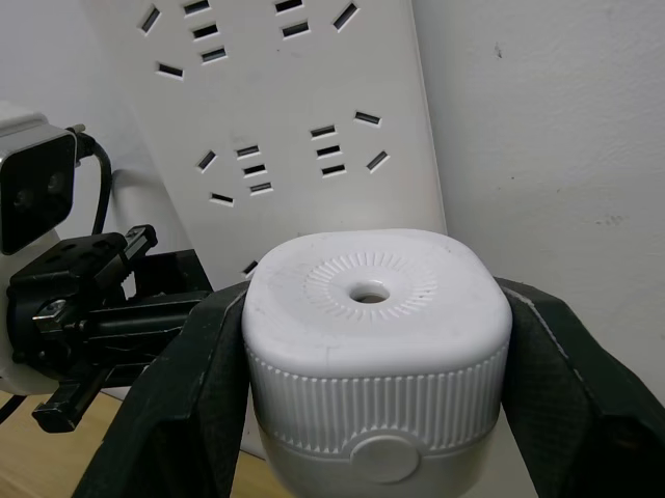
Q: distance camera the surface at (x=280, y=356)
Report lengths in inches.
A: 2.7 in
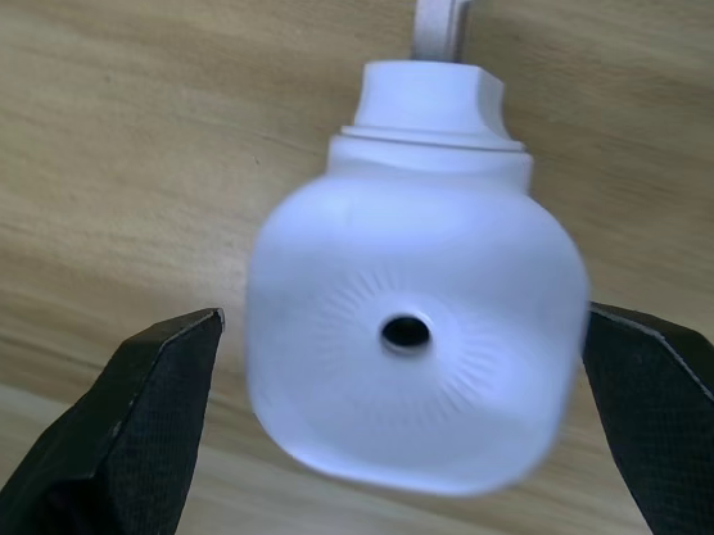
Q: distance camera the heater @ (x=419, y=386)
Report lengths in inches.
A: 3.2 in
